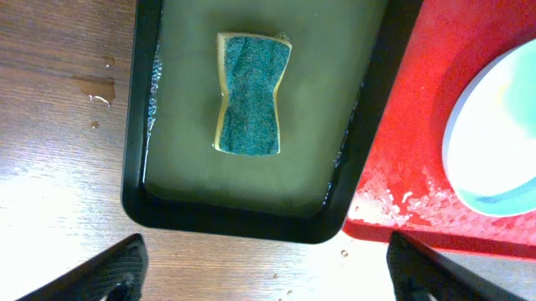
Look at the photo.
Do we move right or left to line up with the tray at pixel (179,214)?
Left.

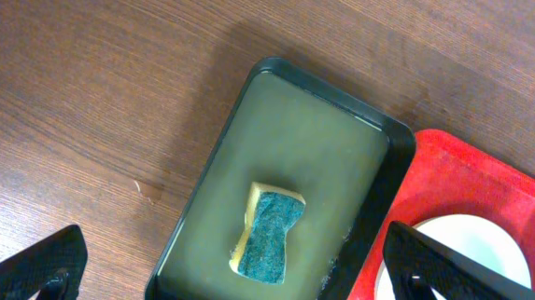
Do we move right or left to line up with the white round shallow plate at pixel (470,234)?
Right.

